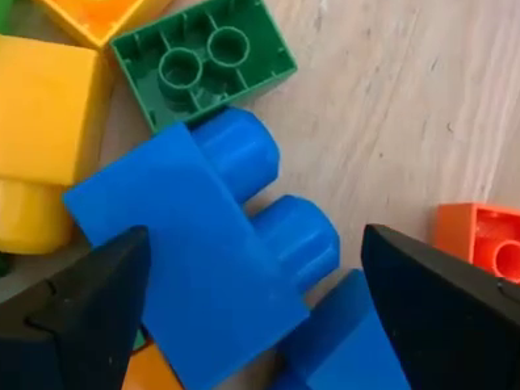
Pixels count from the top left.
Input: Measure the gap from the fingertips to the blue brick near x=184, y=246.
Output: 19mm.
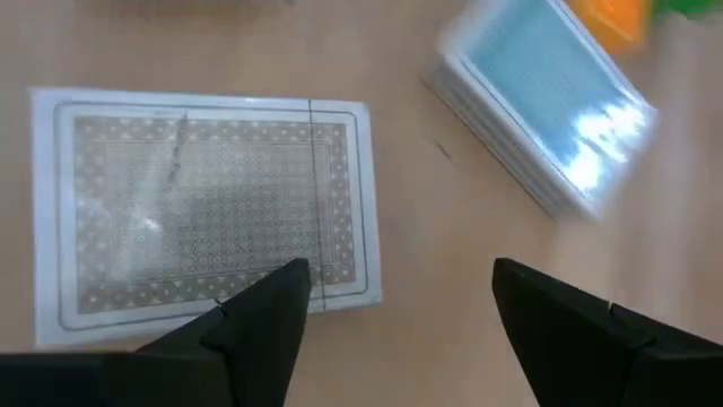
Input: Measure the gap from the fingertips to the card near x=203, y=204.
Output: 60mm.
